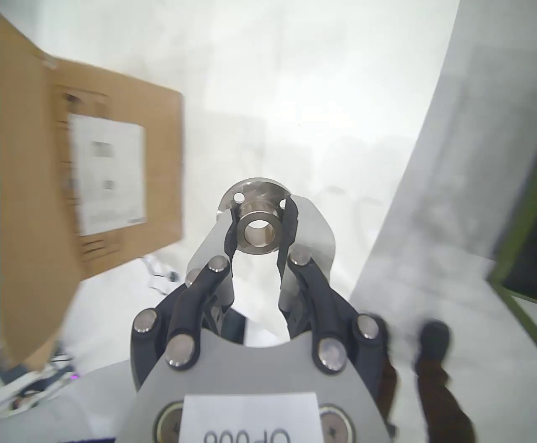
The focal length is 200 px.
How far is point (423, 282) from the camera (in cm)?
70.7
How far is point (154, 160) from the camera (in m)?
0.27
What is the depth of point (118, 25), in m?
0.32
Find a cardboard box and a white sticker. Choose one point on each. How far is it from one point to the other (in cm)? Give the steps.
Cardboard box: at (51, 91), depth ≈ 16.7 cm
White sticker: at (107, 149), depth ≈ 22.1 cm
Difference across the image ≈ 4.3 cm
Depth difference = 22.1 - 16.7 = 5.4 cm
Straight-line distance = sqrt(difference across the image^2 + depth difference^2) = sqrt(4.3^2 + 5.4^2) = 6.9 cm
